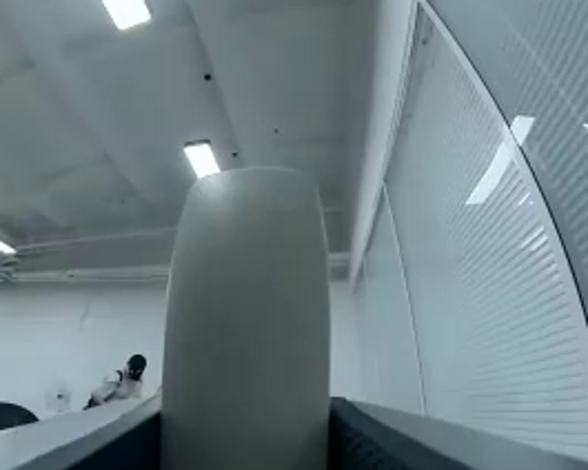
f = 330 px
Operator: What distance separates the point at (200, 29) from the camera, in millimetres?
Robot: The camera is 2170 millimetres from the point at (200, 29).
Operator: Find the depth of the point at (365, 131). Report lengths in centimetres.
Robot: Close to 223.1 centimetres.
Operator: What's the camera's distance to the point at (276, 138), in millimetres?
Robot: About 3255 millimetres.
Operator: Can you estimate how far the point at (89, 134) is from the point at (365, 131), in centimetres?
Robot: About 273.4 centimetres apart.
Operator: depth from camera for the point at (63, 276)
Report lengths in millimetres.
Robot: Maybe 3903 millimetres.
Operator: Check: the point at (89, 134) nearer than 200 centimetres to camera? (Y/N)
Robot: N.
